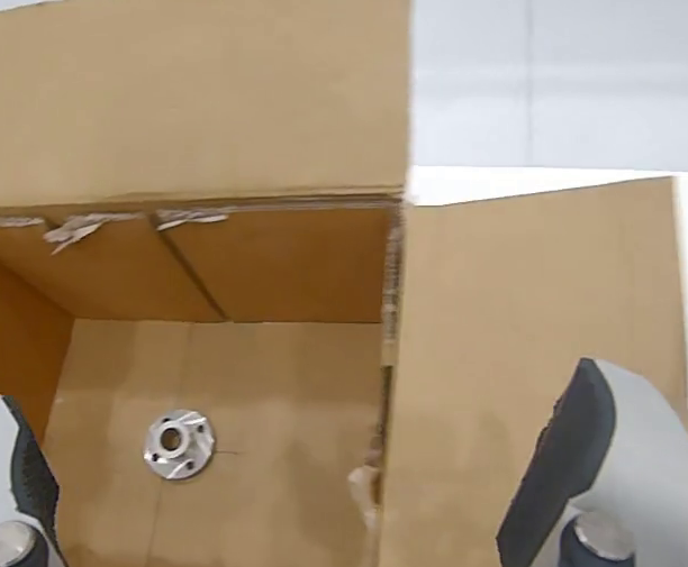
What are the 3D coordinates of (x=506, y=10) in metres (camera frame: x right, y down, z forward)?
(0.407, -0.681, 1.440)

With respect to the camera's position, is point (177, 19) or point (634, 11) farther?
point (634, 11)

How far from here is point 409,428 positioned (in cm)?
24.6

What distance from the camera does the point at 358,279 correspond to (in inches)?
14.66

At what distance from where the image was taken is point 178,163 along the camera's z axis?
0.31 metres

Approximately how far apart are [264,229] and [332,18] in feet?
0.40

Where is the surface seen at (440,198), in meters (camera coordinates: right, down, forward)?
(0.081, -0.069, 0.480)

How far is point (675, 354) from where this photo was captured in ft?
0.74

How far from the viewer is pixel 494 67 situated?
134.9 centimetres

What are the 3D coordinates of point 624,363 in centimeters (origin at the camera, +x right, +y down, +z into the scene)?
(11.7, 3.5, 23.1)

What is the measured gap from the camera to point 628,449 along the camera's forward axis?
8.2 cm

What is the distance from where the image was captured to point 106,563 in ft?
1.25

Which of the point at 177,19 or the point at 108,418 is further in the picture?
the point at 108,418

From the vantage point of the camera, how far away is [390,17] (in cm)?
29.7

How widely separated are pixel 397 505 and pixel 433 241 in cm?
12.9

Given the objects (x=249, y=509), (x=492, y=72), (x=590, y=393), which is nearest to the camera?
(x=590, y=393)

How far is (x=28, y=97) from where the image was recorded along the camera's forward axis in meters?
0.33

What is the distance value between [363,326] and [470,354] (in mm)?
191

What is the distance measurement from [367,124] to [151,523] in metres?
0.32

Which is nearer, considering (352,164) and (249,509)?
(352,164)

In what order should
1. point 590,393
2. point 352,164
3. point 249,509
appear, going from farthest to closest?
point 249,509
point 352,164
point 590,393

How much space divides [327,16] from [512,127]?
103.7 centimetres

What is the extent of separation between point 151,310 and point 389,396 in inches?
10.34
